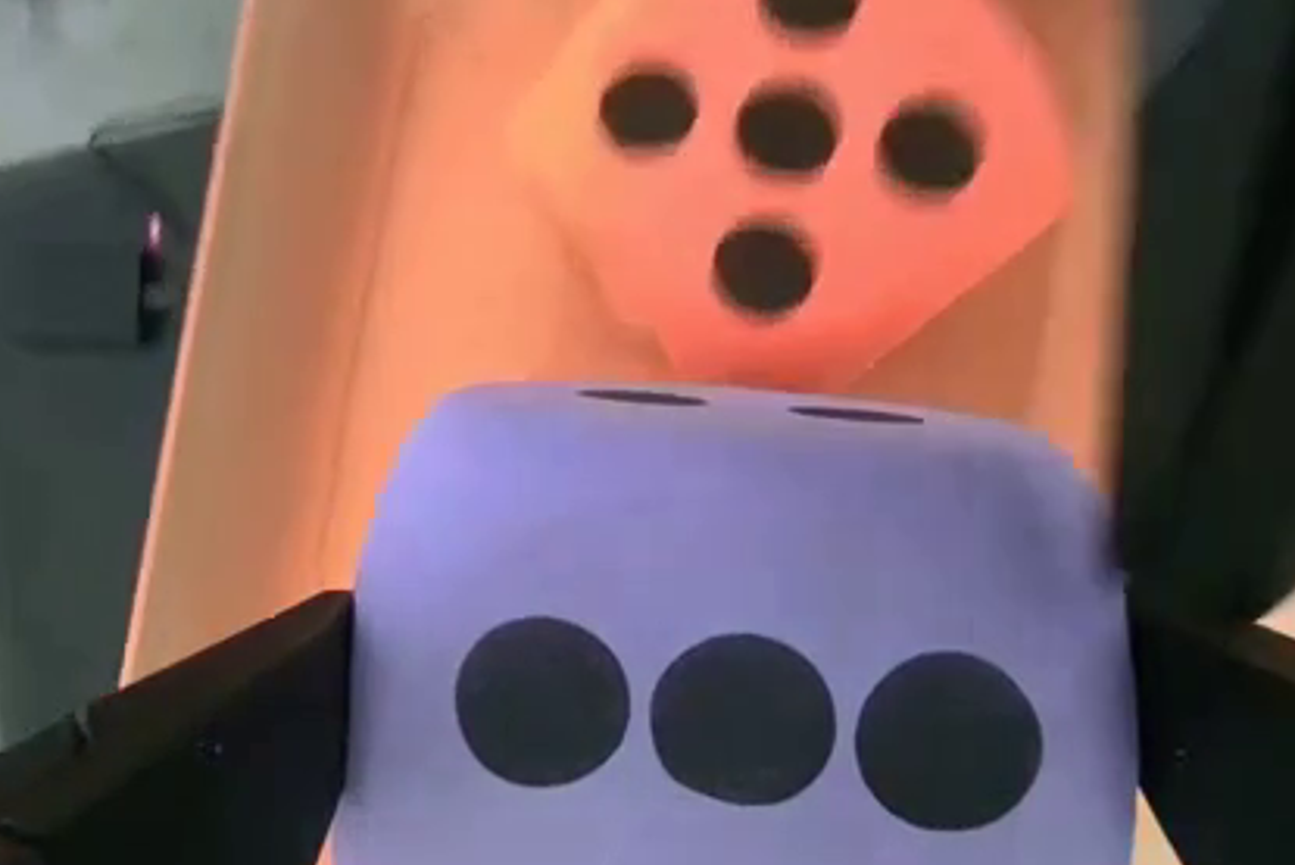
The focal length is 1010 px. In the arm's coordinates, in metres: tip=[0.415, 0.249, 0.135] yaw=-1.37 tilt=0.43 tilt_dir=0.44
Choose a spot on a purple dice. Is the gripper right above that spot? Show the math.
Purple dice: at (744, 741)
Going straight down, the gripper lands at: (725, 617)
Error right in the image ≈ 0.002 m
Error up in the image ≈ -0.009 m
Image right, in the arm's axes = (cos(yaw), sin(yaw)) = (cos(-1.37), sin(-1.37)) = (0.199, -0.980)
Image up, in the arm's axes = (-sin(yaw), cos(yaw)) = (0.980, 0.199)
Move = error right × image right + error up × image up = 0.002 × (0.199, -0.980) + (-0.009) × (0.980, 0.199) = (-0.008, -0.004) m
Target = tip + move = (0.415, 0.249) + (-0.008, -0.004) = (0.407, 0.245) m
Distance to move = √((-0.008)² + (-0.004)²) = 0.009 m
Lined up (within 0.02 m)? 0.009 < 0.02, so yes
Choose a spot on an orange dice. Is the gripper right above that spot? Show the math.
Orange dice: at (794, 138)
Going straight down, the gripper lands at: (725, 617)
Error right in the image ≈ 0.010 m
Error up in the image ≈ 0.070 m
Image right, in the arm's axes = (cos(yaw), sin(yaw)) = (cos(-1.37), sin(-1.37)) = (0.199, -0.980)
Image up, in the arm's axes = (-sin(yaw), cos(yaw)) = (0.980, 0.199)
Move = error right × image right + error up × image up = 0.010 × (0.199, -0.980) + 0.070 × (0.980, 0.199) = (0.071, 0.004) m
Target = tip + move = (0.415, 0.249) + (0.071, 0.004) = (0.486, 0.253) m
Distance to move = √(0.071² + 0.004²) = 0.071 m
Lined up (within 0.02 m)? 0.071 ≥ 0.02, so no
